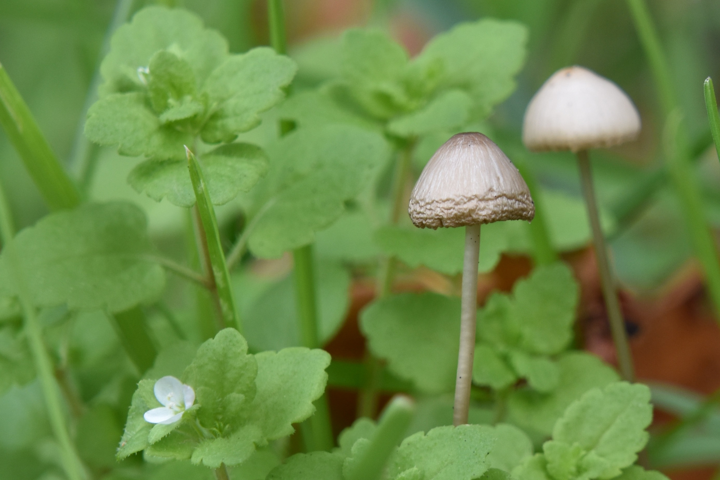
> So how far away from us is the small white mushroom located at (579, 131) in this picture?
approx. 0.143 m
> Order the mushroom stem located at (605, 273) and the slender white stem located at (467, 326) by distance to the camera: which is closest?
the slender white stem
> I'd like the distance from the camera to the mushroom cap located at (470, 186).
approx. 0.120 m
